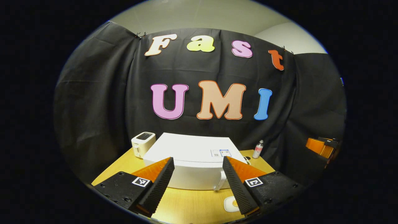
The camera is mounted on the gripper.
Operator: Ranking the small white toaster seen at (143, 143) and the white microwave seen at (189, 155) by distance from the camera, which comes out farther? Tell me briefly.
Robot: The small white toaster.
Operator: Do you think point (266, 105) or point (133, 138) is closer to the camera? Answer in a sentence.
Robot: Point (133, 138) is closest.
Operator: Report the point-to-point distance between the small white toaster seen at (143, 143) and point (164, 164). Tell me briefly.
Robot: Close to 54.7 cm.
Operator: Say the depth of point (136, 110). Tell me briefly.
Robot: Around 72.7 cm.
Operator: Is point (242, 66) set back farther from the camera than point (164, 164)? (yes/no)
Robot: Yes
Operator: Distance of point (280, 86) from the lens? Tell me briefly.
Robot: About 63.5 cm.
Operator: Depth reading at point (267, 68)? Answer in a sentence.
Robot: The camera is 62.7 cm from point (267, 68).
